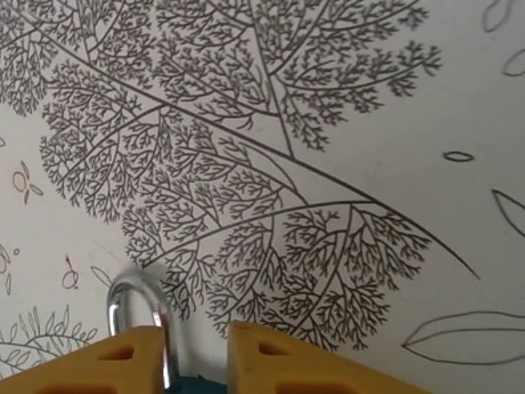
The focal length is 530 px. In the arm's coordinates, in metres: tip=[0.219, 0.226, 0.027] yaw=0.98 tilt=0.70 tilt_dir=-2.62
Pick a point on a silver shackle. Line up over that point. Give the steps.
Silver shackle: pixel (140, 274)
Spot straight below the gripper: (238, 320)
Error right in the image: about -0.025 m
Error up in the image: about 0.004 m
Image right, in the arm's axes = (cos(yaw), sin(yaw)) = (cos(0.98), sin(0.98)) = (0.557, 0.830)
Image up, in the arm's axes = (-sin(yaw), cos(yaw)) = (-0.830, 0.557)
Move = error right * image right + error up * image up = -0.025 * (0.557, 0.830) + 0.004 * (-0.830, 0.557) = (-0.017, -0.019) m
New position = tip + move = (0.219, 0.226) + (-0.017, -0.019) = (0.202, 0.207) m
Distance to move = sqrt((-0.017)^2 + (-0.019)^2) = 0.025 m
Lined up to begin with (within 0.02 m)? 0.025 >= 0.02, so no
